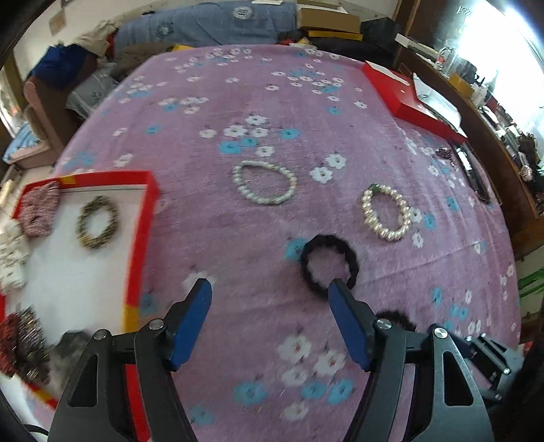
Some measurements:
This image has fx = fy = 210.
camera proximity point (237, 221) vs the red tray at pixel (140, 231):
the red tray at pixel (140, 231)
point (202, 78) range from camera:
0.308 meters
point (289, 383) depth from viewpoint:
0.133 meters
